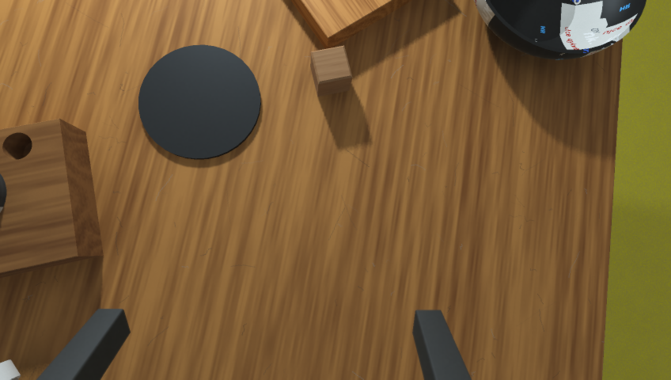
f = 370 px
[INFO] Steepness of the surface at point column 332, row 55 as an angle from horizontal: 0°
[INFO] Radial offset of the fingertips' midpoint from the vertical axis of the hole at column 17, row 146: 9 inches
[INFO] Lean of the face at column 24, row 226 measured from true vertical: 90°
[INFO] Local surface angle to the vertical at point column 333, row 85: 0°
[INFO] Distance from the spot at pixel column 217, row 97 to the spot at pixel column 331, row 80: 4 inches
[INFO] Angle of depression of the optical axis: 80°
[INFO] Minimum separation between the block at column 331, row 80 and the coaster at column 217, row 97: 2 inches
